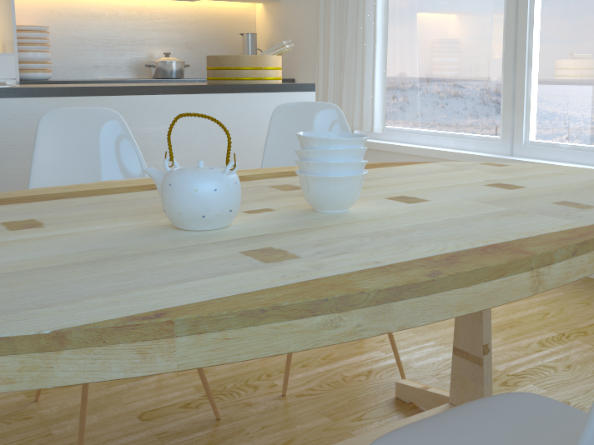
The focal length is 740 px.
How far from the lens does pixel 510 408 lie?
3.95 feet

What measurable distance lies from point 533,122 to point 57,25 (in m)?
3.35

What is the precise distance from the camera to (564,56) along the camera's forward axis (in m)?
3.68

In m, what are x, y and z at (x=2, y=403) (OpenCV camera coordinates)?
(-0.90, 0.56, 2.35)

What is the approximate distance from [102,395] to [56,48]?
352 cm

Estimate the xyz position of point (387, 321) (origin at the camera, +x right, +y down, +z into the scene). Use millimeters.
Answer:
(123, 134, 1007)

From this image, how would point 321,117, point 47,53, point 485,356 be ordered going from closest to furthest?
point 485,356, point 321,117, point 47,53

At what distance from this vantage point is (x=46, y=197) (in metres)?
1.73

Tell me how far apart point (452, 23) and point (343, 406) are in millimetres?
2783

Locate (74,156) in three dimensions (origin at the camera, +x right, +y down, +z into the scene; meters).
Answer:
(-0.69, -0.21, 2.34)

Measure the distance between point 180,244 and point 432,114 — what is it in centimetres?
353

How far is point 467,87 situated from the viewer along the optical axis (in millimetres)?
4265

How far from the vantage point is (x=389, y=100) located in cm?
488

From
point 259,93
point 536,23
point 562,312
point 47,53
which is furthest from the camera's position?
point 47,53

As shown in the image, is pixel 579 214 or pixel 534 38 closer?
pixel 579 214

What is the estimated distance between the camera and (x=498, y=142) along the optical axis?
410 centimetres

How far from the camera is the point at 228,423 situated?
2.19m

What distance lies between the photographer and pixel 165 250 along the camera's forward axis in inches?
47.7

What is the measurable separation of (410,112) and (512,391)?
2666 millimetres

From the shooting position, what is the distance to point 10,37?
4.61 m

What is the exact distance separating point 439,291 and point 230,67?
8.77ft

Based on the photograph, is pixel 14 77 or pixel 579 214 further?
pixel 14 77

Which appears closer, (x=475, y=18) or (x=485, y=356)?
(x=485, y=356)
